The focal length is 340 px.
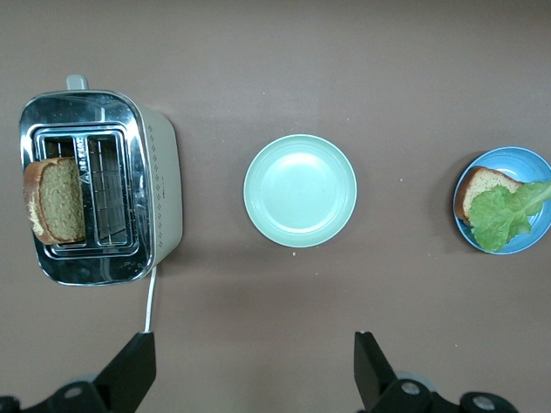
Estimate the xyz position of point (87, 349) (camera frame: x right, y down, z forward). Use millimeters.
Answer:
(-357, 272, 634)

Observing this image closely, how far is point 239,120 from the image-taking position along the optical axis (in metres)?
0.597

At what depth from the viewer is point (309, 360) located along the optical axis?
2.145 feet

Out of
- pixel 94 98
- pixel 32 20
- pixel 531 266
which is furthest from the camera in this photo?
pixel 531 266

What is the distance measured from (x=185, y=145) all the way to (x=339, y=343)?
0.473 m

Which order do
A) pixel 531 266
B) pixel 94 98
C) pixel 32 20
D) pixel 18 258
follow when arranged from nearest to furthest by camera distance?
pixel 94 98 < pixel 32 20 < pixel 18 258 < pixel 531 266

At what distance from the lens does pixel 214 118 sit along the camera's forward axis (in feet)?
1.952

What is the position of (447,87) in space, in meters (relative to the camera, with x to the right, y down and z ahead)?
(0.310, -0.214, 0.604)

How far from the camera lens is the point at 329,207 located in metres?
0.612

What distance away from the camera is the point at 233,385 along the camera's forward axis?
0.654m

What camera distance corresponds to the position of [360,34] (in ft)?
1.929

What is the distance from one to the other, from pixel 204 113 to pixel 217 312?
36.6cm

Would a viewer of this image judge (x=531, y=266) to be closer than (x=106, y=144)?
No

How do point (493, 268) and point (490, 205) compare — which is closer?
point (490, 205)

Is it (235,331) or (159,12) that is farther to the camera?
(235,331)

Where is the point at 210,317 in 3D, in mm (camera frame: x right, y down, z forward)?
(-123, 211, 636)

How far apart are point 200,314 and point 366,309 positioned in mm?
318

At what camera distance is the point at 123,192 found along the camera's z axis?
42.3 cm

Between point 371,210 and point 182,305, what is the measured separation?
396mm

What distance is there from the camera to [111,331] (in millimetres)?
632

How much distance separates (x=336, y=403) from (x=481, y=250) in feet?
1.365

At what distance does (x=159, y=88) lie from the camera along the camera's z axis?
0.585m

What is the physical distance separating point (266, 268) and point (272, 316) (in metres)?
0.095
